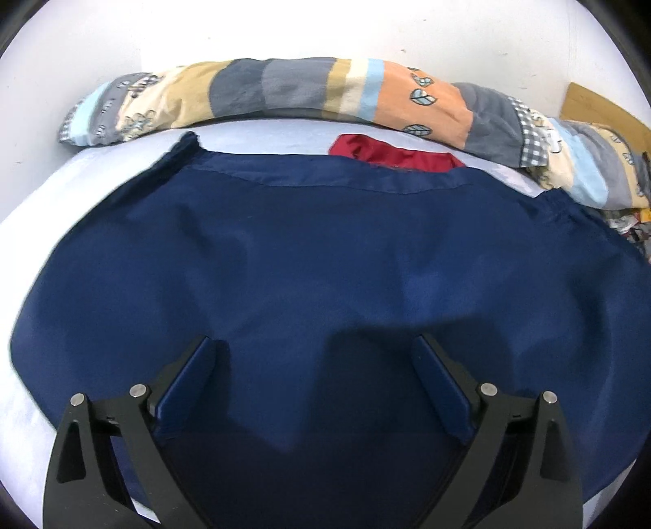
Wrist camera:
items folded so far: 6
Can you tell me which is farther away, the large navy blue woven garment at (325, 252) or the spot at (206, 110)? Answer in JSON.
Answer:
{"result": "spot at (206, 110)"}
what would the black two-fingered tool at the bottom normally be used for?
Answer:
it's used for gripping and picking things up.
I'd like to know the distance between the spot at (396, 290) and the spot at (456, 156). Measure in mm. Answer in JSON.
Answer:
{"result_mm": 340}
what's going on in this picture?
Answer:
a gripper with two black fingers is over a big navy blue cloth spread on a white surface, with a bit of red cloth and a patterned, multicoloured fabric roll behind it.
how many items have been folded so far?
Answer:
6 items
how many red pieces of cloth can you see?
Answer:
there's one red piece of cloth.
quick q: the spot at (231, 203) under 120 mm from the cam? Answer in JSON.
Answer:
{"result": false}
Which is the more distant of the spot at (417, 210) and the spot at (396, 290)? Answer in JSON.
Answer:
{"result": "spot at (417, 210)"}
